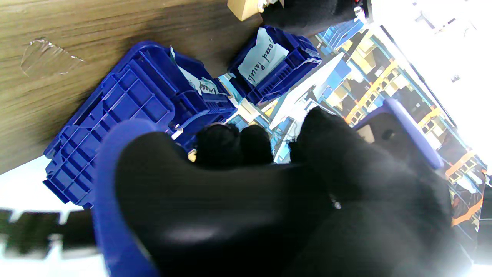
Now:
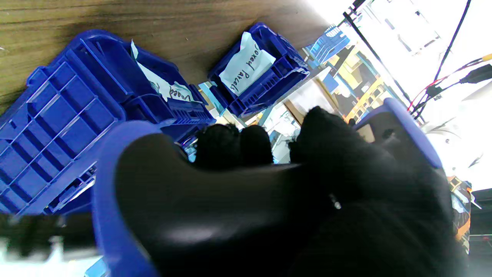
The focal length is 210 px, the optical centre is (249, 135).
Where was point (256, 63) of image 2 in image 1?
[271, 56]
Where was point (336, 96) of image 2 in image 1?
[349, 81]
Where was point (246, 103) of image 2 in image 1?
[263, 92]
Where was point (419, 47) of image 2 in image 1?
[442, 24]
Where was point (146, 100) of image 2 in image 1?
[187, 95]
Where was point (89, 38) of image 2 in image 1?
[141, 48]
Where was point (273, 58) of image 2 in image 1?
[287, 51]
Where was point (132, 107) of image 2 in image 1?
[177, 102]
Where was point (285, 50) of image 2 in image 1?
[297, 43]
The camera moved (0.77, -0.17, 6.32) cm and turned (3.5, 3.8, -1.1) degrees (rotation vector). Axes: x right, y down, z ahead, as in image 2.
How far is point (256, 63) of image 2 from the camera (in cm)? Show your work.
Same point in image 1: (271, 56)
Lens distortion: small
Without the rotation = (271, 56) rotated by (-3.5, -3.8, 1.1) degrees = (258, 71)
Parallax in y = 71 − 63 = 8 px, too small to triangulate
Depth ≈ 49.5 cm
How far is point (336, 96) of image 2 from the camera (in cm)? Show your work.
Same point in image 1: (349, 81)
Lens distortion: small
Without the rotation = (349, 81) rotated by (-3.5, -3.8, 1.1) degrees = (332, 98)
Parallax in x = 332 − 336 = -4 px, too small to triangulate
Depth ≈ 102.9 cm
